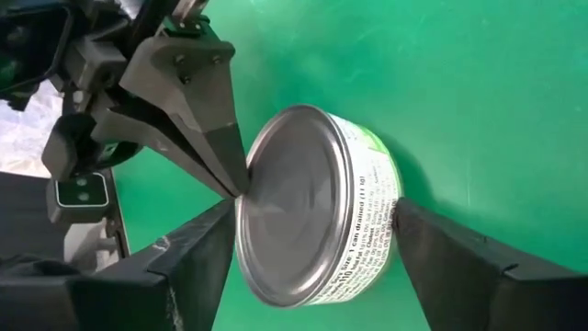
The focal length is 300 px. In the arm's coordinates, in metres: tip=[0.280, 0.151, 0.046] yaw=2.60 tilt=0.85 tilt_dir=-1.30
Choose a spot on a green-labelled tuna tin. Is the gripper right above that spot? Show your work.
Green-labelled tuna tin: pixel (315, 207)
Going straight down, the gripper lands at: (322, 214)
Gap right in the picture ≈ -0.003 m
Gap up in the picture ≈ 0.003 m
Picture right, in the arm's axes = (cos(yaw), sin(yaw)) = (cos(2.60), sin(2.60)) = (-0.857, 0.516)
Picture up, in the arm's axes = (-sin(yaw), cos(yaw)) = (-0.516, -0.857)
Move = gap right × picture right + gap up × picture up = -0.003 × (-0.857, 0.516) + 0.003 × (-0.516, -0.857) = (0.001, -0.004) m
New position = tip + move = (0.280, 0.151) + (0.001, -0.004) = (0.281, 0.147) m
Distance to move = √(0.001² + (-0.004)²) = 0.004 m
Lined up (within 0.02 m)? 0.004 < 0.02, so yes
